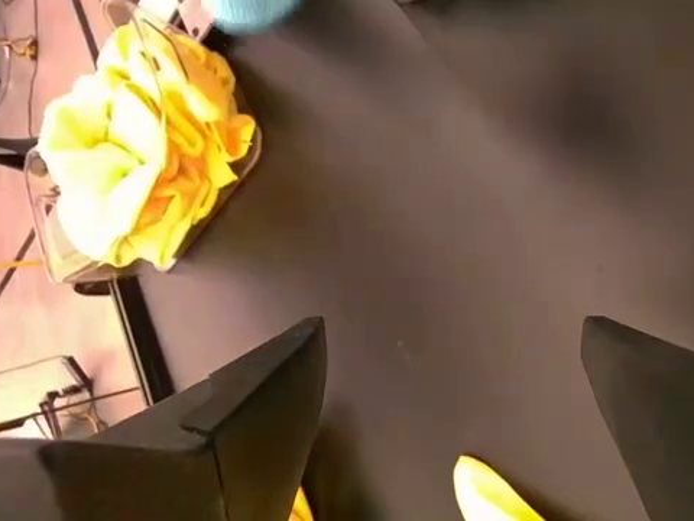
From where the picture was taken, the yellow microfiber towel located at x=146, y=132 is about 40.2cm away.
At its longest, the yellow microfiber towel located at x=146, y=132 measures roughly 22.3cm.
